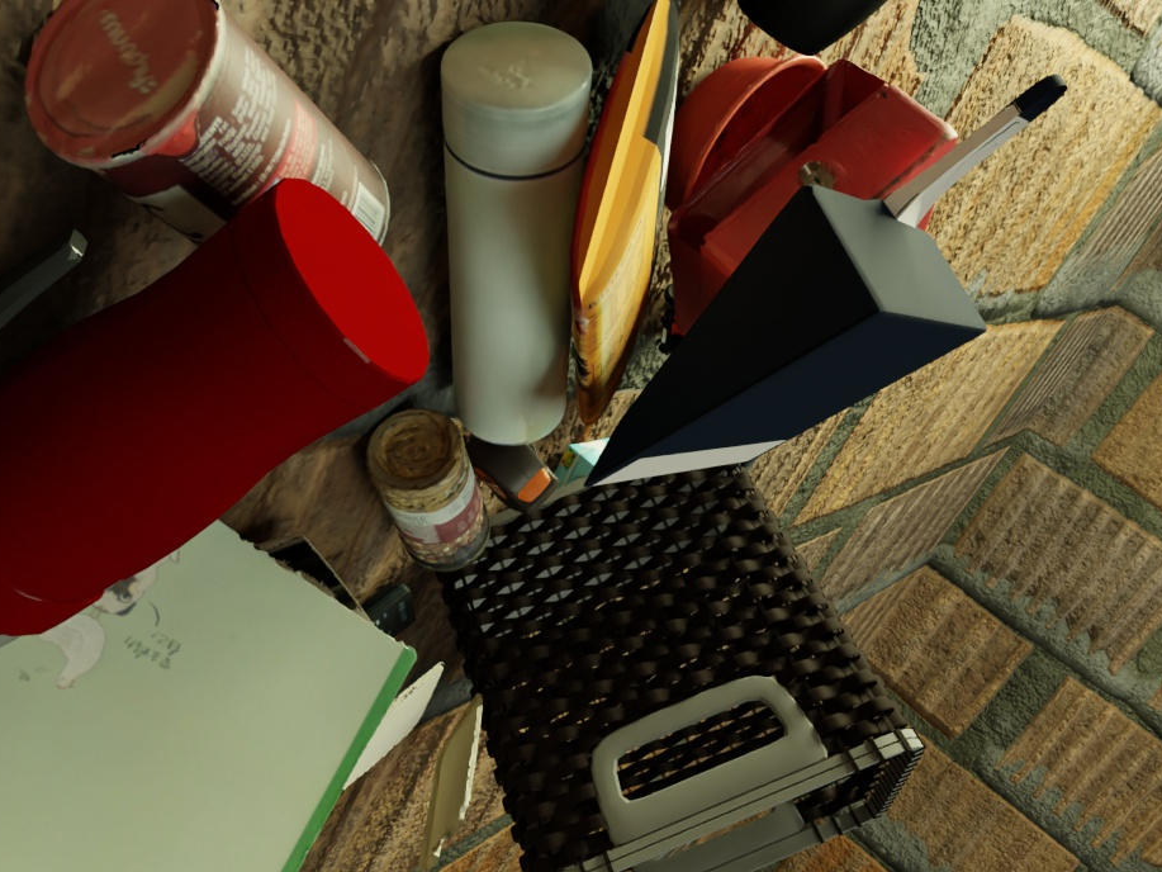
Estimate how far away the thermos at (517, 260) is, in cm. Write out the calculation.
Edge pixels: (514, 21), (514, 447)
True size across the line of sight: about 21.4 cm
Size in pixels = 447 - 21 = 426 px
Focal length: about 1160 px
Depth = focal length * true size / size in pixels = 1160 * 21.4 / 426 = 58.3 cm
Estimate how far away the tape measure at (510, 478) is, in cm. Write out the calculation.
Edge pixels: (470, 435), (538, 505)
True size across the line of sight: about 6.2 cm
Size in pixels = sqrt((538 - 470)^2 + (505 - 435)^2) = 98 px
Depth = focal length * true size / size in pixels = 1160 * 6.2 / 98 = 73.4 cm
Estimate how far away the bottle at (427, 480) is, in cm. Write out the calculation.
Edge pixels: (403, 410), (453, 570)
True size across the line of sight: about 9.8 cm
Size in pixels = sqrt((453 - 403)^2 + (570 - 410)^2) = 168 px
Depth = focal length * true size / size in pixels = 1160 * 9.8 / 168 = 67.7 cm
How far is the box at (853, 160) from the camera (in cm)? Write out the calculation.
Edge pixels: (669, 329), (956, 132)
True size across the line of sight: about 20.5 cm
Size in pixels = sqrt((956 - 669)^2 + (329 - 132)^2) = 348 px
Depth = focal length * true size / size in pixels = 1160 * 20.5 / 348 = 68.3 cm
